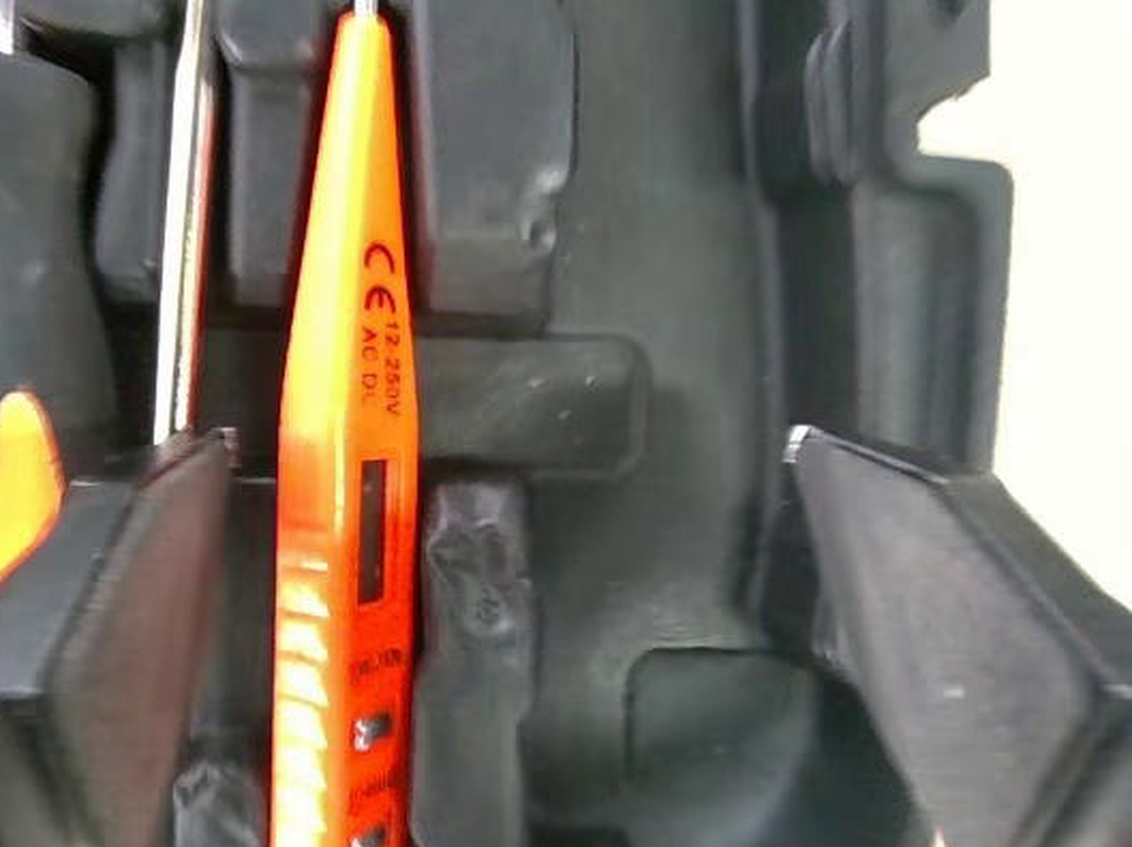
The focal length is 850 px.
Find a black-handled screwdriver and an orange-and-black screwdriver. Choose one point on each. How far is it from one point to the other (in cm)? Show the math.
Black-handled screwdriver: pixel (7, 326), depth ≈ 9.1 cm
Orange-and-black screwdriver: pixel (349, 405), depth ≈ 9.3 cm
Difference in the image plane ≈ 3.8 cm
Depth difference = 9.3 - 9.1 = 0.2 cm
Total distance = sqrt(difference in the image plane^2 + depth difference^2) = sqrt(3.8^2 + 0.2^2) = 3.8 cm
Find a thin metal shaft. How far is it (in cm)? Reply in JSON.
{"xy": [193, 95], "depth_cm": 9.7}
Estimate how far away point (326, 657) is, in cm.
9.2
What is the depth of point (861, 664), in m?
0.09
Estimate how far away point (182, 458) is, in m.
0.08
